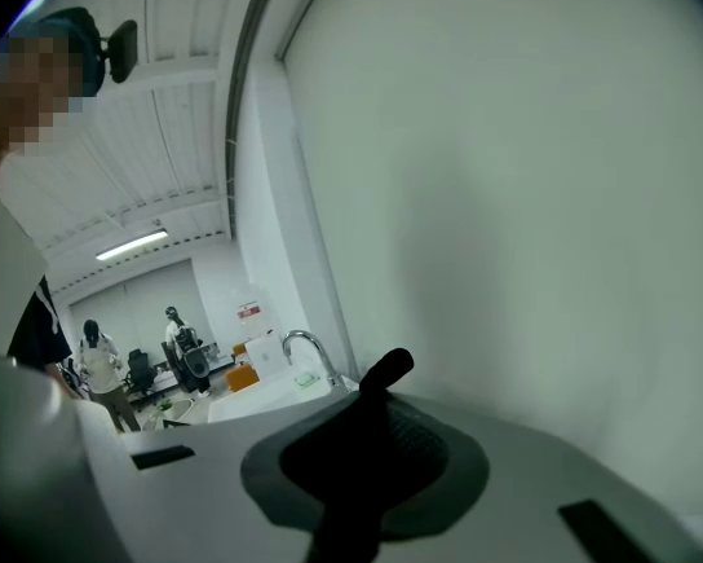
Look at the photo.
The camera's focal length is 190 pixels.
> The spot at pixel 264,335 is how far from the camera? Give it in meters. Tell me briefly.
Approximately 1.56 m.
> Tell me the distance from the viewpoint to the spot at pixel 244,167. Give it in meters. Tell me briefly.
The depth is 1.21 m.
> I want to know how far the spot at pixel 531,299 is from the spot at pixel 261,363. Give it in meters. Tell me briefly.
Looks like 1.72 m.
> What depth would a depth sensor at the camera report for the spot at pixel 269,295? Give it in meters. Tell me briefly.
Depth: 1.49 m.
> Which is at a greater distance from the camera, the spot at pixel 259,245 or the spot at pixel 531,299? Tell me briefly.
That's the spot at pixel 259,245.
